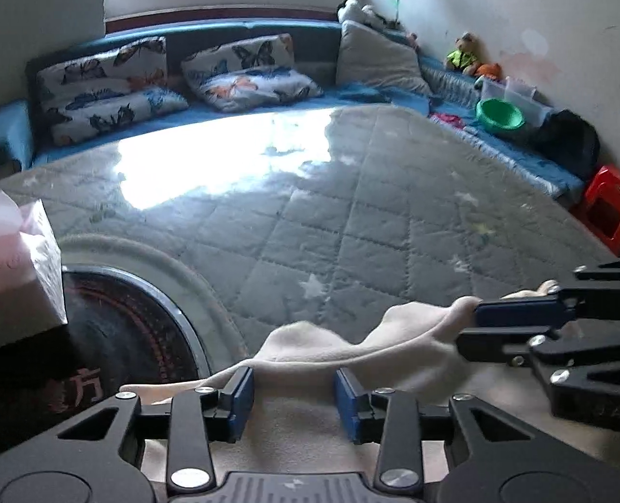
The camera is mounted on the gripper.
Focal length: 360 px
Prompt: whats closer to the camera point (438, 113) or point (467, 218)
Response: It looks like point (467, 218) is nearer.

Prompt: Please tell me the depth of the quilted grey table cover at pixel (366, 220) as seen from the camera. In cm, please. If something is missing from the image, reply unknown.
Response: 31.3 centimeters or so.

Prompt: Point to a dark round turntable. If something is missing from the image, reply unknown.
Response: (120, 331)

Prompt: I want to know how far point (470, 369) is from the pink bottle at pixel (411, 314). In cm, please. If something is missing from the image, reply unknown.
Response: unknown

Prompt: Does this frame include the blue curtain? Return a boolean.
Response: false

